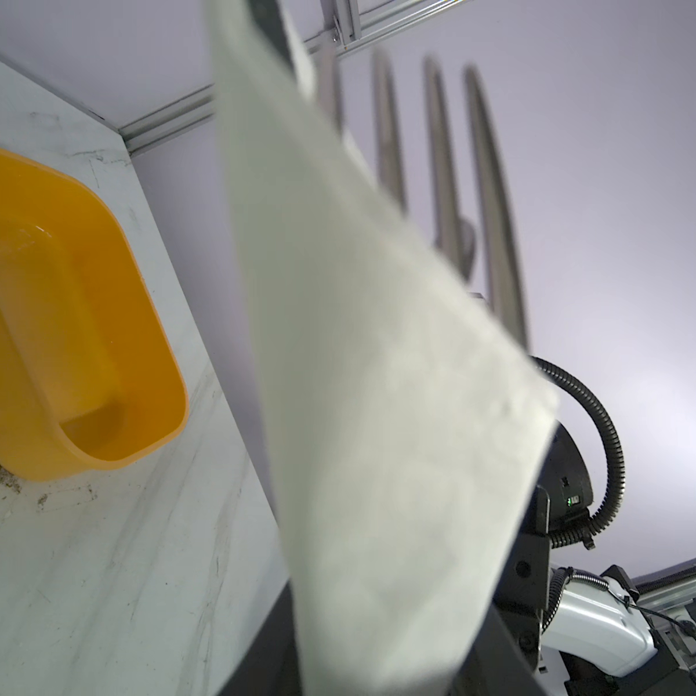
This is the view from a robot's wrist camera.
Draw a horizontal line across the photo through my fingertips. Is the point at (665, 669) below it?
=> Yes.
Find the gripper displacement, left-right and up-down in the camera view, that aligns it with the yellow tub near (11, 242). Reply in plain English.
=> The move is 333 millimetres to the left and 5 millimetres up.
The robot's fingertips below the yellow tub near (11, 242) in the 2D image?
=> Yes.
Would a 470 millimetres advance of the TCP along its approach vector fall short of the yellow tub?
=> No
